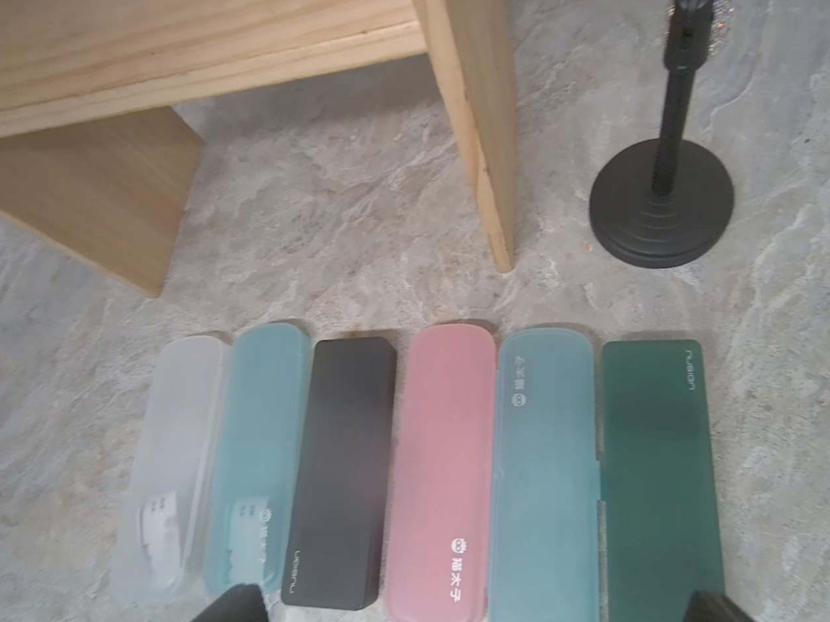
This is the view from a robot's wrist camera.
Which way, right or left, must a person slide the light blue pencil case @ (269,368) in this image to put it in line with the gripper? right
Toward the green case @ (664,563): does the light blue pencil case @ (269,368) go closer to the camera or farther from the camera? closer
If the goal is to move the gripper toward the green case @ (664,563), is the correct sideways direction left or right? right
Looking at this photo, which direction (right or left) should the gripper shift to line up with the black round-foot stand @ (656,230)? right
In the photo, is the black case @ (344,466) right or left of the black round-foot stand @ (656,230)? left
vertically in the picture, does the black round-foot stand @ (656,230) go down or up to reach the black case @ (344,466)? down
